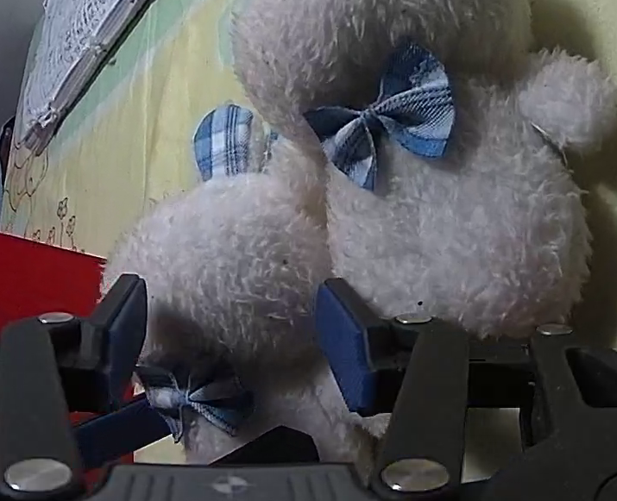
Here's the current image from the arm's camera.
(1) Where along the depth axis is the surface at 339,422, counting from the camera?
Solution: 0.163 metres
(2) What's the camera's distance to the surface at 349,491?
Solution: 0.061 metres
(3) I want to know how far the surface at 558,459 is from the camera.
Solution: 0.064 metres
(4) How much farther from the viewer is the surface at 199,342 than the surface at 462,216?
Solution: 0.030 metres
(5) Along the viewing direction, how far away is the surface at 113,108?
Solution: 0.429 metres
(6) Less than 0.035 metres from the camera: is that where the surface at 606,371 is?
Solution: No
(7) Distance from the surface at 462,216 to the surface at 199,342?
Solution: 0.076 metres
